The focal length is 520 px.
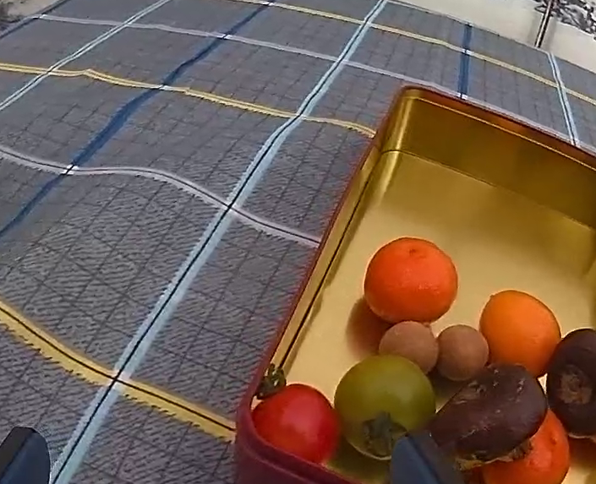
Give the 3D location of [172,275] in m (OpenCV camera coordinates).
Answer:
(-0.057, 0.015, 0.232)

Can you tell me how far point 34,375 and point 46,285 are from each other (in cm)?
4.1

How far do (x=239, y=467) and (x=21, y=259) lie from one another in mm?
134

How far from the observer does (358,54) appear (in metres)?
0.433

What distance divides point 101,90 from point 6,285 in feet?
0.652

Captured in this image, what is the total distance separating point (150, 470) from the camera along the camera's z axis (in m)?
0.165

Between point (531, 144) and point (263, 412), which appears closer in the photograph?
point (263, 412)

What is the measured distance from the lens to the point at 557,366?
0.601 ft

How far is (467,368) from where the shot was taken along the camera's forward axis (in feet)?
0.648

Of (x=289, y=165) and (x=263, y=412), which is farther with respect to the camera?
(x=289, y=165)

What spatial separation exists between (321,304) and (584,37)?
0.643m

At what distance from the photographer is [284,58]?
408 mm

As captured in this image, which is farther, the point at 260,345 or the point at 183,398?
the point at 260,345

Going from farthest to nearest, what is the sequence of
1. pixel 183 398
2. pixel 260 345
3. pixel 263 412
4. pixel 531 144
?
1. pixel 531 144
2. pixel 260 345
3. pixel 183 398
4. pixel 263 412

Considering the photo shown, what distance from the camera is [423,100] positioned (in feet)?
0.964

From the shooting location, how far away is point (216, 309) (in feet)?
0.731

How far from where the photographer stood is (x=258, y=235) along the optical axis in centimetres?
25.8

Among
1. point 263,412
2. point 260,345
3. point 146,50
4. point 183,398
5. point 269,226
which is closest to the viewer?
point 263,412

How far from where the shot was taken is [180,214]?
9.89 inches

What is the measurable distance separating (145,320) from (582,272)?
0.797 ft

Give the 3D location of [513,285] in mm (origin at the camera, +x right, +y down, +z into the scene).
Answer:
(115, 20, 258)

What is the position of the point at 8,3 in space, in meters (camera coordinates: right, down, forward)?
(-0.512, -0.462, 0.783)

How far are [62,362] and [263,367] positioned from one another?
0.314 feet
